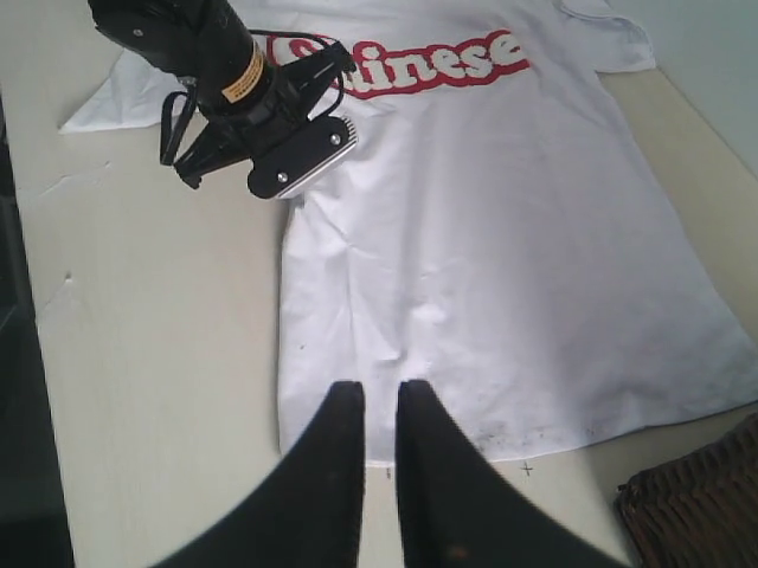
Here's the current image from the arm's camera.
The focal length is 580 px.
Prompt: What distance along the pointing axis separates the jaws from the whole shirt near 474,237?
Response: ~15.3in

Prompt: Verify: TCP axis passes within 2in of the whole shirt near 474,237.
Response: no

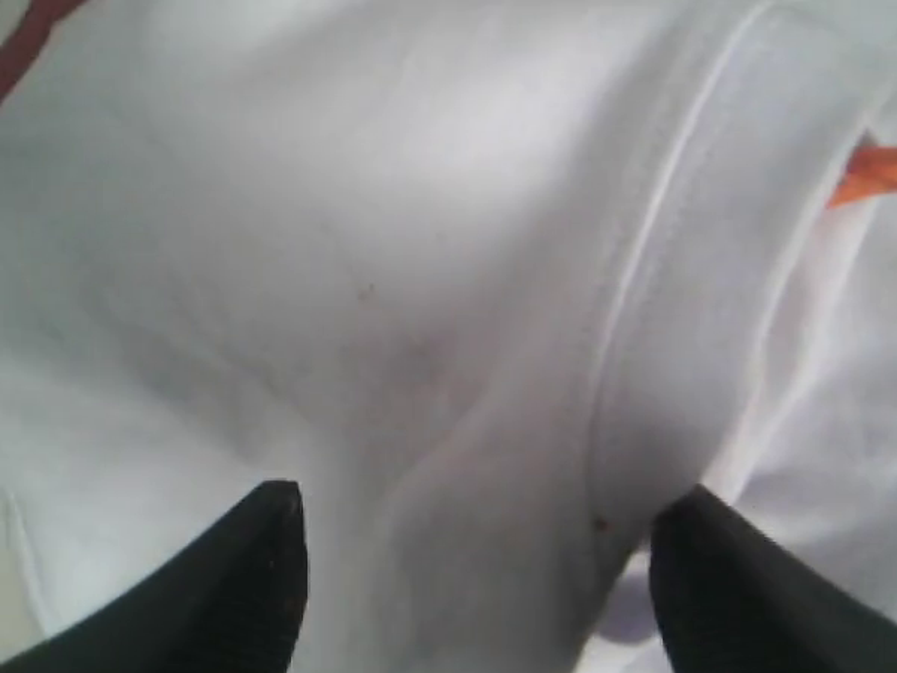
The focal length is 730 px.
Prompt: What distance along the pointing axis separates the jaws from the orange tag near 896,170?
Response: ~0.7in

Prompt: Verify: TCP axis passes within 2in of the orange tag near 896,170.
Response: no

